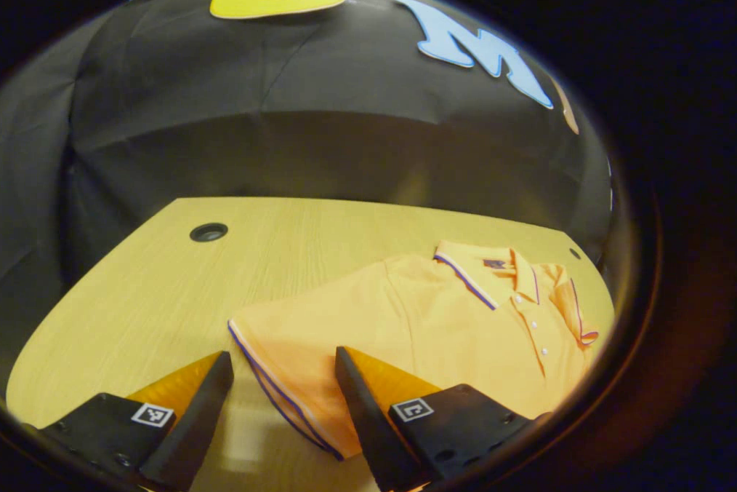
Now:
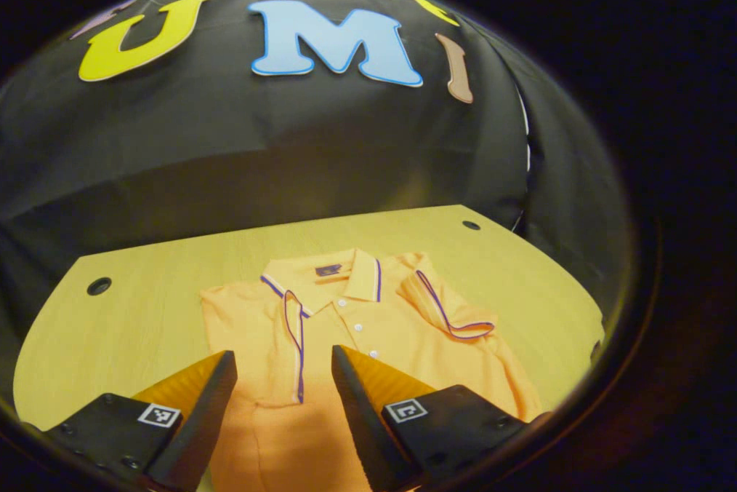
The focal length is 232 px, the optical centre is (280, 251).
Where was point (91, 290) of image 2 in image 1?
[195, 235]
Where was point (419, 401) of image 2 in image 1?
on the gripper
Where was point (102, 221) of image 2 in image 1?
[219, 162]
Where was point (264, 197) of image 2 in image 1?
[423, 175]
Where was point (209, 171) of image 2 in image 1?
[374, 131]
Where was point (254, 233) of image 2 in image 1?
[407, 210]
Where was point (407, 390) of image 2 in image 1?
on the gripper
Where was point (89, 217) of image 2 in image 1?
[202, 154]
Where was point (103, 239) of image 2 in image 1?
[213, 184]
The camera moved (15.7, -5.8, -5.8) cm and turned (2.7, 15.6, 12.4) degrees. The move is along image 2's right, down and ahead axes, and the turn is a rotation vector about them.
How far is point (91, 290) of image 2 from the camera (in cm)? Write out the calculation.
Match in image 1: (195, 235)
Lens distortion: too large to triangulate
Depth ≈ 33.2 cm
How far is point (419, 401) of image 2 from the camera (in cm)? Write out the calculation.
Match in image 1: it moves with the camera, so can't triangulate
Depth ≈ 6.2 cm
